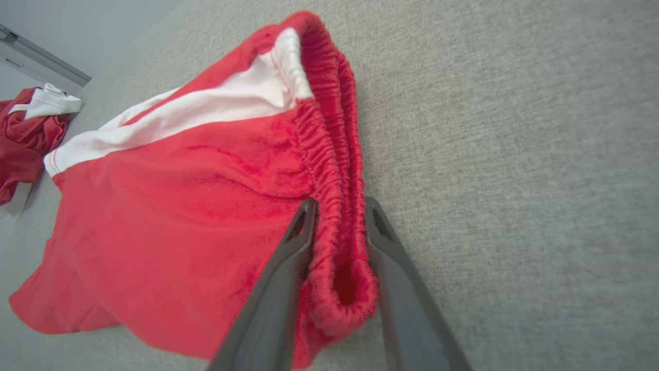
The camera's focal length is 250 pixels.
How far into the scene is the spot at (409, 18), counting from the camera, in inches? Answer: About 5 inches
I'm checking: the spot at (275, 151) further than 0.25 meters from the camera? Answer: No
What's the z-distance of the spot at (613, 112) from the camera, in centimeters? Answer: About 8 centimeters
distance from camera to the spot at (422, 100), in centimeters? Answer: About 11 centimeters
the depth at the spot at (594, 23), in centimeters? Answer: About 9 centimeters
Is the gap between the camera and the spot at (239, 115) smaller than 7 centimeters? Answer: No
